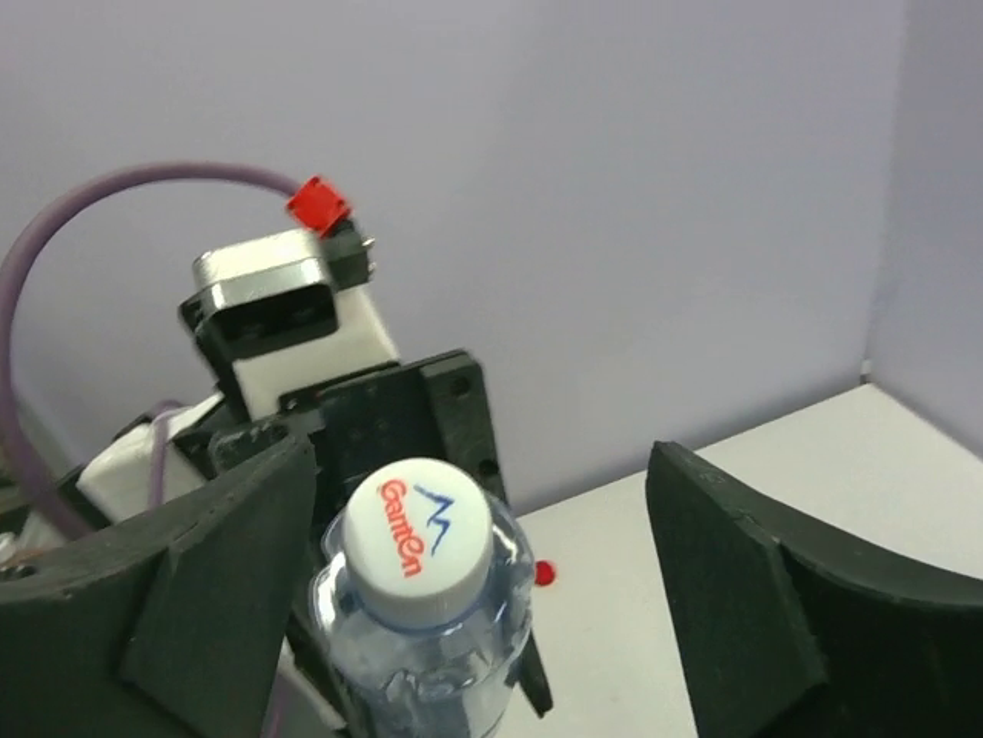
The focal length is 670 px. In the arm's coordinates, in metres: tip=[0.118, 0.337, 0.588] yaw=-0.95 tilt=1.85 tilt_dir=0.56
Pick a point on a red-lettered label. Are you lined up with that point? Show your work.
Red-lettered label: at (409, 541)
Going straight down, the gripper lands at: (493, 502)
Gap right in the picture ≈ -0.015 m
Gap up in the picture ≈ -0.020 m
Picture right, in the arm's axes = (cos(yaw), sin(yaw)) = (cos(-0.95), sin(-0.95)) = (0.582, -0.813)
Picture up, in the arm's axes = (-sin(yaw), cos(yaw)) = (0.813, 0.582)
Move = gap right · picture right + gap up · picture up = -0.015 · (0.582, -0.813) + (-0.020) · (0.813, 0.582) = (-0.025, 0.001) m
Target = tip + move = (0.118, 0.337) + (-0.025, 0.001) = (0.093, 0.338) m
Length of the move = √((-0.025)² + 0.001²) = 0.025 m
Lined up (within 0.02 m)? 0.025 ≥ 0.02, so no
